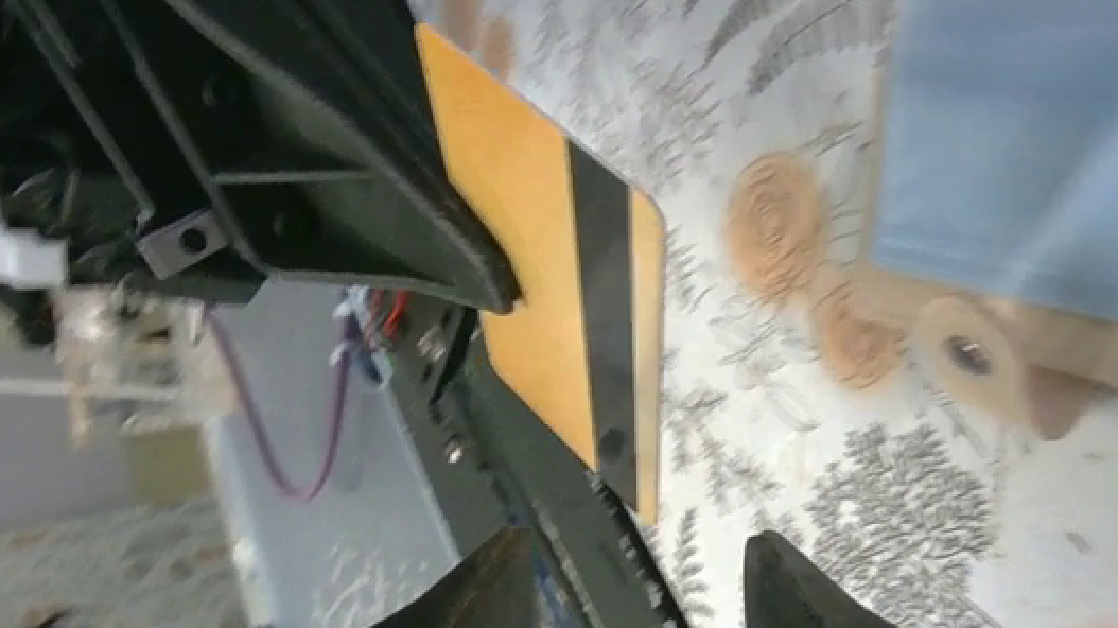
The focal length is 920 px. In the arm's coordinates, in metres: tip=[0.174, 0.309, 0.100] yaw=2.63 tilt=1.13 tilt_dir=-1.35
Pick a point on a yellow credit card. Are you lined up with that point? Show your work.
Yellow credit card: pixel (575, 344)
Spot straight below the gripper: (989, 481)
Gap right in the image ≈ -0.015 m
Gap up in the image ≈ 0.032 m
Image right, in the arm's axes = (cos(yaw), sin(yaw)) = (cos(2.63), sin(2.63)) = (-0.872, 0.490)
Image up, in the arm's axes = (-sin(yaw), cos(yaw)) = (-0.490, -0.872)
Move = gap right * image right + gap up * image up = -0.015 * (-0.872, 0.490) + 0.032 * (-0.490, -0.872) = (-0.003, -0.035) m
New position = tip + move = (0.174, 0.309) + (-0.003, -0.035) = (0.171, 0.274) m
Length of the move = sqrt((-0.003)^2 + (-0.035)^2) = 0.035 m
Lined up (within 0.02 m)? 0.035 >= 0.02, so no
